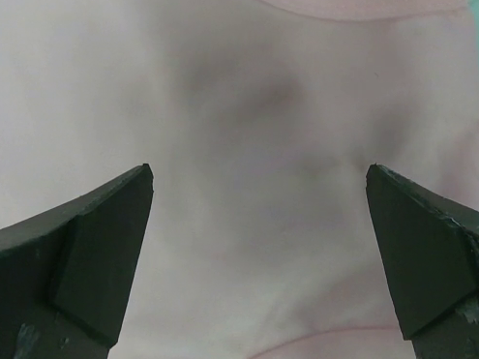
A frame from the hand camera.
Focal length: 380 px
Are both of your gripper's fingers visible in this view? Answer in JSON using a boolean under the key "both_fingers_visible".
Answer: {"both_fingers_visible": true}
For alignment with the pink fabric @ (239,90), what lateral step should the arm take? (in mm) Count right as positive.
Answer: -8
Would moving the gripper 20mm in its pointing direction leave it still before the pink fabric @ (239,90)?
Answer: Yes.
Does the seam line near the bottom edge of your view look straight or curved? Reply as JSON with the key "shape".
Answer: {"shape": "curved"}
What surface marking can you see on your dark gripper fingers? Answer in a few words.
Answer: Fine ridges or lines
